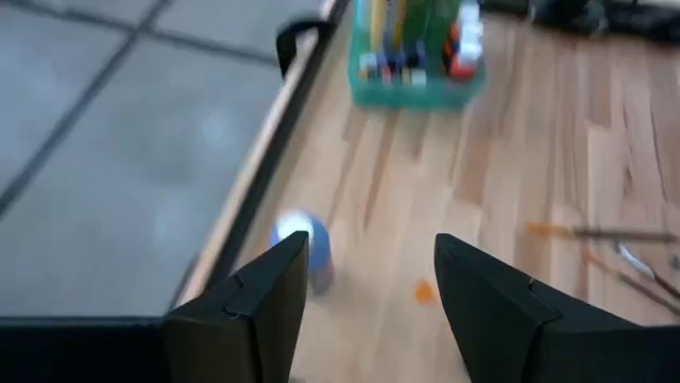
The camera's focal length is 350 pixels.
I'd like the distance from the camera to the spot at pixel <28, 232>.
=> 1323 mm
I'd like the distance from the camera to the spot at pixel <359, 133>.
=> 492 mm
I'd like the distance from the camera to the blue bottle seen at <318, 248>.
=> 277 mm
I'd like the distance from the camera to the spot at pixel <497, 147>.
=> 481 mm
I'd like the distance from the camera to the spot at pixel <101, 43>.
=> 1761 mm
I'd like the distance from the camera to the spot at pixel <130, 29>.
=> 1807 mm
